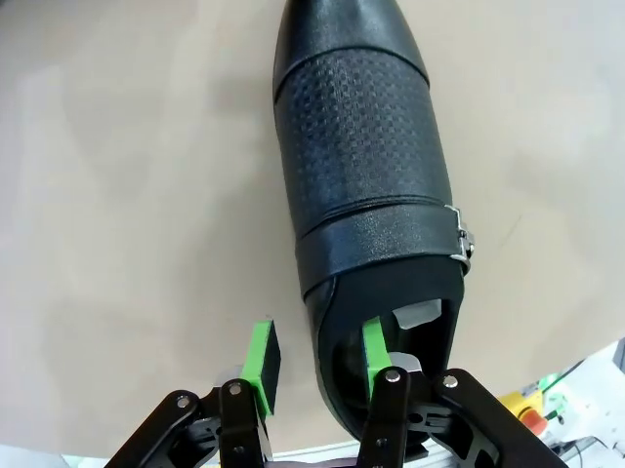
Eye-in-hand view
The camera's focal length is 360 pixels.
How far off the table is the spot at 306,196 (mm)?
68mm
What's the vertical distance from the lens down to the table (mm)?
207mm
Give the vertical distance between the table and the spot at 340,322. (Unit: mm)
96mm
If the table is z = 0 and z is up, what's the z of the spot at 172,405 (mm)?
128mm
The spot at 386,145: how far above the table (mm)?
73mm
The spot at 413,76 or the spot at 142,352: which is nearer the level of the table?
the spot at 142,352
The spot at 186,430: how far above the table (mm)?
134mm
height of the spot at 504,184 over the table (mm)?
0mm
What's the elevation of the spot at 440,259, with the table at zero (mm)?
92mm
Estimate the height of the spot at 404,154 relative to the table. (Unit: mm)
74mm
